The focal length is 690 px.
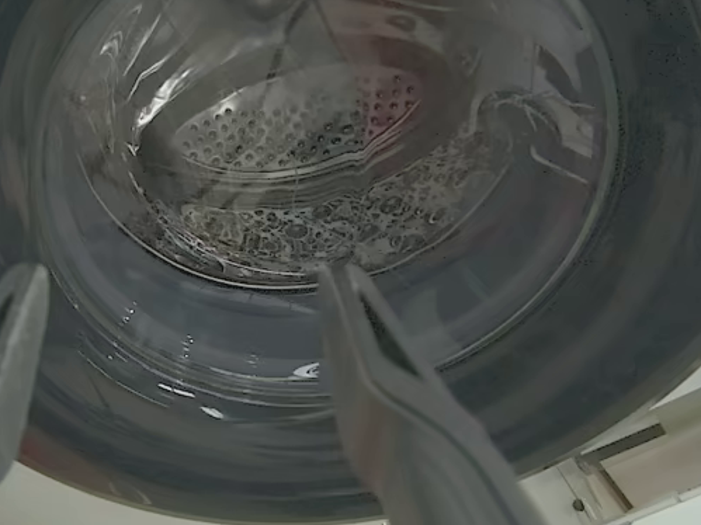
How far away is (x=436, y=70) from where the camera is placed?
0.41 meters

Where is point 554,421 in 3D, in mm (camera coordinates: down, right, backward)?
(105, 129, -493)

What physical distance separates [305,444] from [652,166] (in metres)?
0.27

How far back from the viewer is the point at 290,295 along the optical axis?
0.50 metres

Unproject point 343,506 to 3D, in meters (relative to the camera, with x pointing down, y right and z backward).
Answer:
(0.176, -0.005, -0.507)

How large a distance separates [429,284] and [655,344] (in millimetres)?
133

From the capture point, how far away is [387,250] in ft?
1.58

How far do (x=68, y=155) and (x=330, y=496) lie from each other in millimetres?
301

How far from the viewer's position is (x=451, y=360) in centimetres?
47.8

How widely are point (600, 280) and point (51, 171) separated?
33.1 cm

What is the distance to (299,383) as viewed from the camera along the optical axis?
0.49m

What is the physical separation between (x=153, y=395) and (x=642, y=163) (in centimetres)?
31.9

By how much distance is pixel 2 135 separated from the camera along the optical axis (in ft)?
1.16

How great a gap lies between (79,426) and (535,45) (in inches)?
14.02

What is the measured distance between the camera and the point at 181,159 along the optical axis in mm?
428

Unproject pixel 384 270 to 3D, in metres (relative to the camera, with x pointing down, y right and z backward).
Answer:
(0.005, 0.021, -0.488)

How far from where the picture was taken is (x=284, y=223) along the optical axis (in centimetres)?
46.8

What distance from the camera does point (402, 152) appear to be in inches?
17.43
